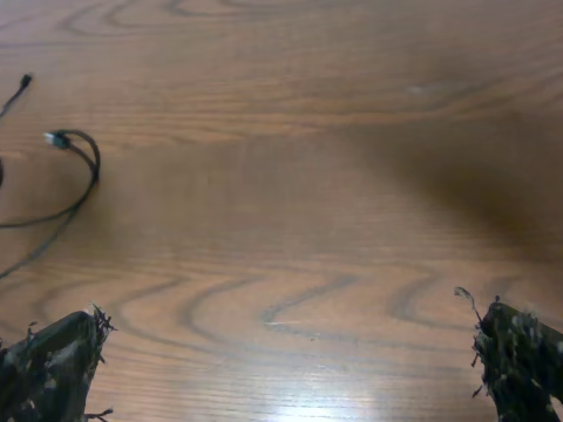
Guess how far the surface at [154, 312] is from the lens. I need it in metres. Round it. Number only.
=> 0.45
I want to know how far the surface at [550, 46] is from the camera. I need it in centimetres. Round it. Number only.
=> 43
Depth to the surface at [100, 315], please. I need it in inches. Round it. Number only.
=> 18
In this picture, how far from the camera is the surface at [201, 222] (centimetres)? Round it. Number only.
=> 47
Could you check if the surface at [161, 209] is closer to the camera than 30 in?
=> Yes
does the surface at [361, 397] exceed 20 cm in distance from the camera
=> Yes
